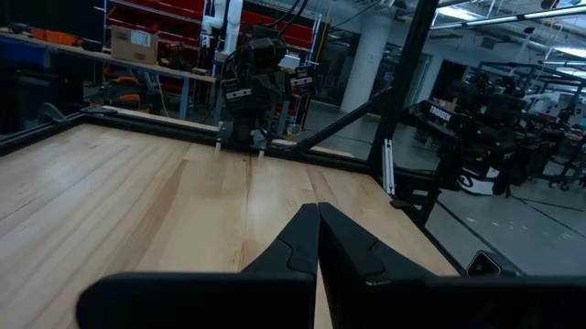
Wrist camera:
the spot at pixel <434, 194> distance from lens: 858 mm
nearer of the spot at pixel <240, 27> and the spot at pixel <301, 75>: the spot at pixel <301, 75>
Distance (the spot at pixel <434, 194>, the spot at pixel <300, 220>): 872 mm
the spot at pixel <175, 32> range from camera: 3657 mm
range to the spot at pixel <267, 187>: 584 mm
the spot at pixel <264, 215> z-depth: 485 mm
